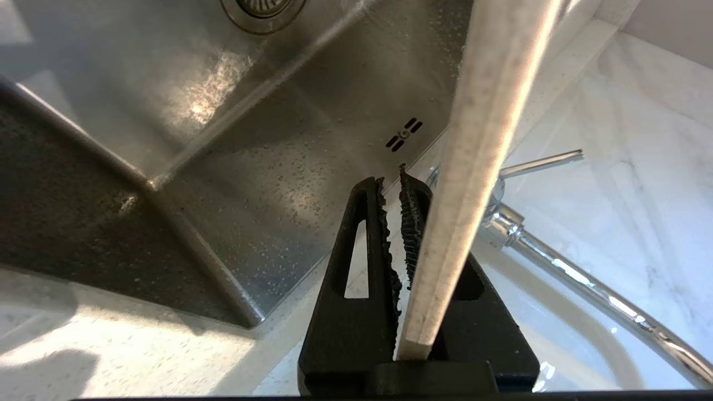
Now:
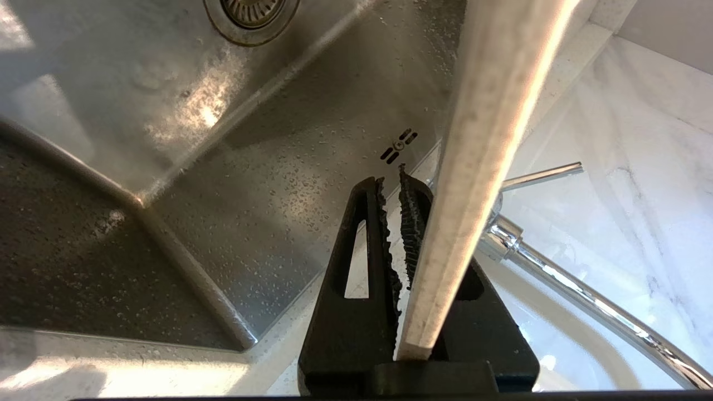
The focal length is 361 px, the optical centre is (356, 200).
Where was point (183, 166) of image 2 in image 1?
[193, 151]
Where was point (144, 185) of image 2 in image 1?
[156, 168]
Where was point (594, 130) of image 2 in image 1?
[597, 123]
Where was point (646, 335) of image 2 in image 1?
[642, 320]
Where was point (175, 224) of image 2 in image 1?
[185, 206]
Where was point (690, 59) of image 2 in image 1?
[695, 55]
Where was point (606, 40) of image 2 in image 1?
[611, 35]
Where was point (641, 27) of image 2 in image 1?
[646, 22]
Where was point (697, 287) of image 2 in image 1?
[696, 278]
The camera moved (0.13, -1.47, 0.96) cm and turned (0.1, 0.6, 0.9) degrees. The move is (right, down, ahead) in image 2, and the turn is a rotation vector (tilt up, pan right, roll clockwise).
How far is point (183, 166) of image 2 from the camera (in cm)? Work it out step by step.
Match in image 1: (193, 151)
Lens distortion: small
Without the rotation = (193, 151) rotated by (-0.1, -0.6, -0.9) degrees = (188, 154)
Parallax in y = 154 - 166 = -12 px
Pixels from centre = 154 - 200 = -46 px
Depth = (focal length · move down - pixels from centre · move ahead) / parallax = (361 · (-1.47) - (-46) · 0.96) / (-12) = (-530.67 - (-44.16)) / (-12) = -486.51 / (-12) = 40.5 cm
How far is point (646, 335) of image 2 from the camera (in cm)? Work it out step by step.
Match in image 1: (642, 320)
Lens distortion: small
Without the rotation = (642, 320) rotated by (-0.1, -0.6, -0.9) degrees = (638, 315)
Parallax in y = 315 - 335 = -20 px
Pixels from centre = 315 - 200 = 115 px
Depth = (focal length · move down - pixels from centre · move ahead) / parallax = (361 · (-1.47) - 115 · 0.96) / (-20) = (-530.67 - 110.4) / (-20) = -641.07 / (-20) = 32.1 cm
